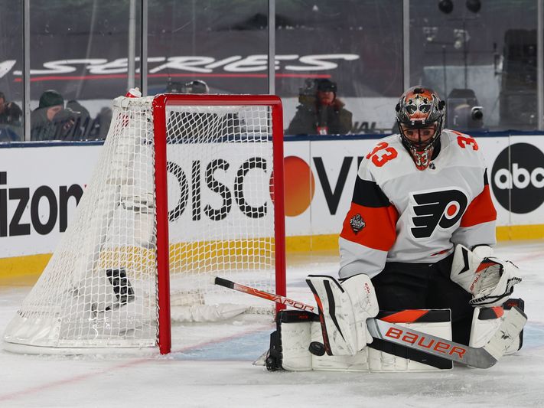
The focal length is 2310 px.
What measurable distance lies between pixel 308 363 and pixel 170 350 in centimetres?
95

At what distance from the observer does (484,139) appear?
638 inches

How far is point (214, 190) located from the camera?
10.8 meters

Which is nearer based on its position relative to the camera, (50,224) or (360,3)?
(50,224)

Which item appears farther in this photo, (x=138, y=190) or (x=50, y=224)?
(x=50, y=224)

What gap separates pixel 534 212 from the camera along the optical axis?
53.5ft

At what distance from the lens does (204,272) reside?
10.3 metres

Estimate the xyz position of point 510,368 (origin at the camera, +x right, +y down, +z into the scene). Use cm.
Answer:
(79, 54, 765)

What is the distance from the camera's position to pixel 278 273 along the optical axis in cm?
953

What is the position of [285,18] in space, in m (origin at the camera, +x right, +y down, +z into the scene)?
(0.10, -1.36, 17.03)

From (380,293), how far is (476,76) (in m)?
10.5

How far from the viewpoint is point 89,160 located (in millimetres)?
13645

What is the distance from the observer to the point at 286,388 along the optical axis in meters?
7.10

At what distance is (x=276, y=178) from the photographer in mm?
9594

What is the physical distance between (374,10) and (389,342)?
34.1 feet

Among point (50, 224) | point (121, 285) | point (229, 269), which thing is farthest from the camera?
point (50, 224)

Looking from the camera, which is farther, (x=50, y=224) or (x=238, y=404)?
(x=50, y=224)

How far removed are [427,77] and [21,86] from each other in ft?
14.2

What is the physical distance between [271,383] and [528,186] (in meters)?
9.24

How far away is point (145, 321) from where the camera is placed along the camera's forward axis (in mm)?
8580

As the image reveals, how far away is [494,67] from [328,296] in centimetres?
1118

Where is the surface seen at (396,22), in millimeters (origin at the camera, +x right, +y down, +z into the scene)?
(944, -1372, 17512)

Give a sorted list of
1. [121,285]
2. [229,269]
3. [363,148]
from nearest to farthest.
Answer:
[121,285] < [229,269] < [363,148]
